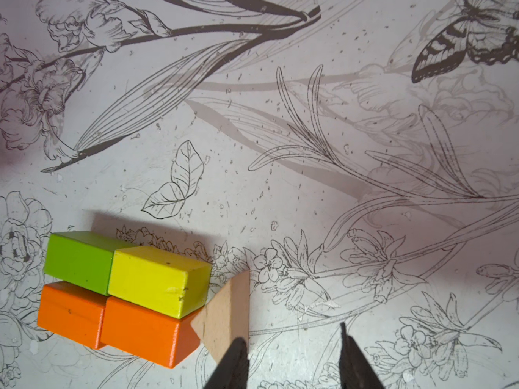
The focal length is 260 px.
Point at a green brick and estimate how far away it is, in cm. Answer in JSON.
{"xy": [79, 256], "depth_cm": 18.4}
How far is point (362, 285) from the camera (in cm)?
16.6
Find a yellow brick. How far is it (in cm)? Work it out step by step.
Pixel: (160, 280)
Edge pixels: (111, 267), (206, 294)
Size in pixels = √((206 - 111)² + (294 - 267)²) = 99 px
Real size ≈ 6.6 cm
Depth = focal length × real size / size in pixels = 260 × 6.6 / 99 = 17.3 cm
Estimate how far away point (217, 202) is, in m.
0.194
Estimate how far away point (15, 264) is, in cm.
24.1
